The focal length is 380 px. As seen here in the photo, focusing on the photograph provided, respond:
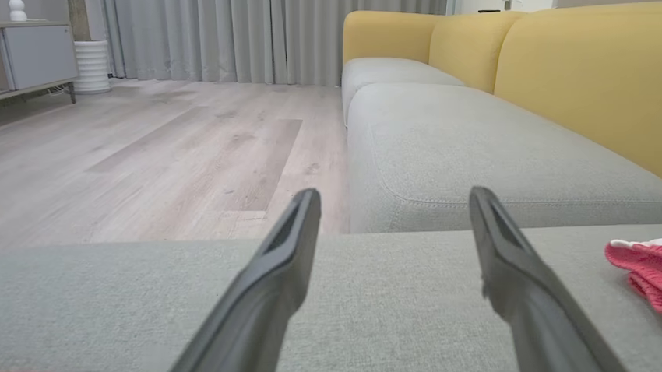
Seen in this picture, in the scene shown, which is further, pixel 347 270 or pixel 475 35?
pixel 475 35

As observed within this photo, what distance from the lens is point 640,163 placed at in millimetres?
707

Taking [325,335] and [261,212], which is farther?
[261,212]

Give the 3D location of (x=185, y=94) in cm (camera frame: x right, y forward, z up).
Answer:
(-103.9, 292.3, 66.8)

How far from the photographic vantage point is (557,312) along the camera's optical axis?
64 mm

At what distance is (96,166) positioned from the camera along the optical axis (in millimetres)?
1601

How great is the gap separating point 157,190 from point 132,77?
102.25 inches

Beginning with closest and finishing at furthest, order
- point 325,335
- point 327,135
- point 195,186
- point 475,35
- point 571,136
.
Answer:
1. point 325,335
2. point 571,136
3. point 195,186
4. point 475,35
5. point 327,135

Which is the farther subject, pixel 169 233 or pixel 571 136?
pixel 169 233

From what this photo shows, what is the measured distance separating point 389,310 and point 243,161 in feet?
4.782

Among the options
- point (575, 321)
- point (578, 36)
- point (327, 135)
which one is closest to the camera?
point (575, 321)

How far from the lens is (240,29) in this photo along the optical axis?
3369 millimetres

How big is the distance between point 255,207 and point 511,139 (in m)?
0.822

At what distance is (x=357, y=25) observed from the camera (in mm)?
2615

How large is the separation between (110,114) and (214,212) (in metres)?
1.495

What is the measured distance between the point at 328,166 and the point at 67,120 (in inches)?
60.44

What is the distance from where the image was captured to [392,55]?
2620mm

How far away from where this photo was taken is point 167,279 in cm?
32.6

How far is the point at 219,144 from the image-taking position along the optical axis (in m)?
1.855

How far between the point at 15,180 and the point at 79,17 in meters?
1.809

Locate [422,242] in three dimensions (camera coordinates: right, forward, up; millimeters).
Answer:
(89, 366, -55)

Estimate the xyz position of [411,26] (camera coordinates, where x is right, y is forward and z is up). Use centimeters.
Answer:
(55.0, 252.4, 110.3)

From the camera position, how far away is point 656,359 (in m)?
0.210
